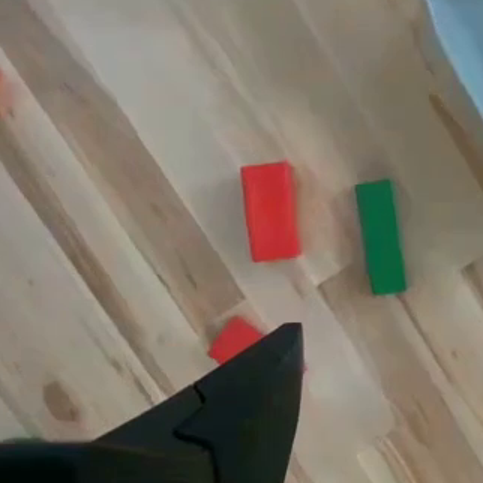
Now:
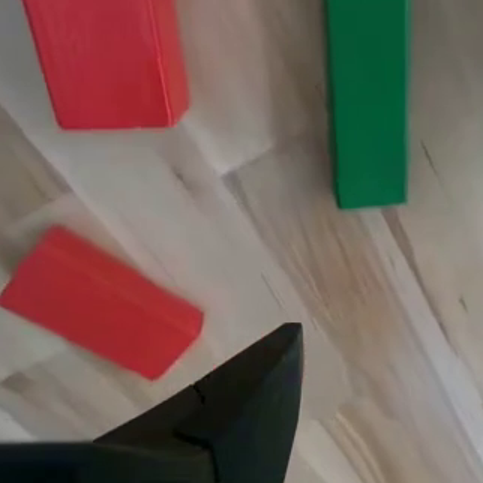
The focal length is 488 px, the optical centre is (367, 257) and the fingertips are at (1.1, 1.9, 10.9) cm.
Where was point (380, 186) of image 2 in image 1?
[392, 280]
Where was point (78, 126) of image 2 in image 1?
[260, 260]
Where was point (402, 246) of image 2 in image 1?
[413, 320]
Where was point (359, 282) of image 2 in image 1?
[390, 343]
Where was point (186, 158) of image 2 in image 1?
[299, 278]
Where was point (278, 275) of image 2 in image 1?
[346, 341]
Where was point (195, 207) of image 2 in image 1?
[303, 303]
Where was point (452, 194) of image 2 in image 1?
[434, 287]
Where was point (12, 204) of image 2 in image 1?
[218, 307]
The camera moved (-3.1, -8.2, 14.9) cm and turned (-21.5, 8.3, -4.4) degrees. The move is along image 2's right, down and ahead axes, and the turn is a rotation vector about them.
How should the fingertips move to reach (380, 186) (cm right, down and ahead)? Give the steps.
In image 1: (392, 280)
Lens distortion: small
Corrected for the turn = (392, 280) rotated by (21.5, -8.3, 4.4) degrees = (325, 90)
Parallax in y = 90 - 186 = -96 px
Pixels from centre = 90 - 257 = -167 px
Depth = (focal length * move down - pixels from centre * move ahead) / parallax = (488 * (-8.2) - (-167) * 14.9) / (-96) = (-4001.6 - (-2488.3)) / (-96) = -1513.3 / (-96) = 15.8 cm
Right of the camera = (x - centre x) * depth / focal length = (380 - 367) * 15.8 / 488 = 0.4 cm
Down from the camera = (y - centre y) * depth / focal length = (186 - 257) * 15.8 / 488 = -2.3 cm
Offset = (right, down, depth) - fingertips = (0.4, -2.3, 15.8) - (1.1, 1.9, 10.9) = (-0.7, -4.2, 4.9) cm
Between the fingers? no
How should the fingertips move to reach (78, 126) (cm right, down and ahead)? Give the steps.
In image 1: (260, 260)
Lens distortion: small
Corrected for the turn = (260, 260) rotated by (21.5, -8.3, 4.4) degrees = (178, 51)
Parallax in x = 178 - 78 = 100 px
Pixels from centre = 178 - 367 = -189 px
Depth = (focal length * move right - pixels from centre * move ahead) / parallax = (488 * (-3.1) - (-189) * 14.9) / 100 = (-1512.8 - (-2816.1)) / 100 = 1303.3 / 100 = 13.0 cm
Right of the camera: about -7.8 cm
Down from the camera: about -3.6 cm
Offset = (right, down, depth) - fingertips = (-7.8, -3.6, 13.0) - (1.1, 1.9, 10.9) = (-8.9, -5.5, 2.1) cm
Between the fingers? no
